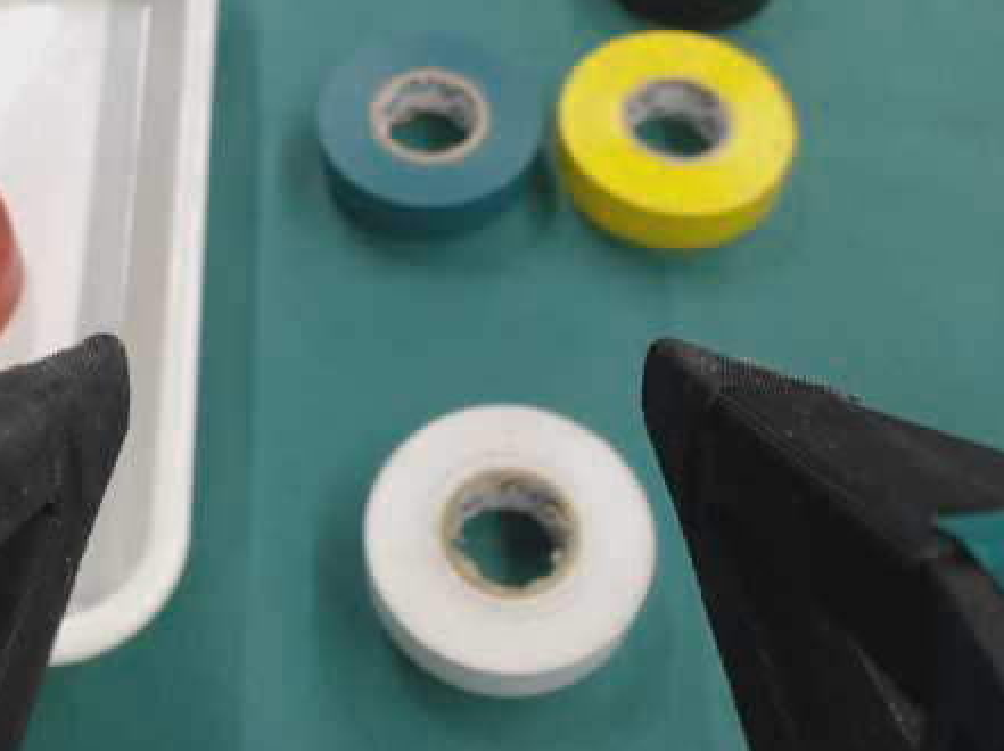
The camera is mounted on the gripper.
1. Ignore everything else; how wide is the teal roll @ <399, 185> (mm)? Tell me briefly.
The teal roll @ <399, 185>: about 70 mm.
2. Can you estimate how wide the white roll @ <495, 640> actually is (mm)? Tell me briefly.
Roughly 77 mm.
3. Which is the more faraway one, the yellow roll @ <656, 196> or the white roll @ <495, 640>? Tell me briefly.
The yellow roll is farther.
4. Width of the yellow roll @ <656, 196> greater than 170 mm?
No.
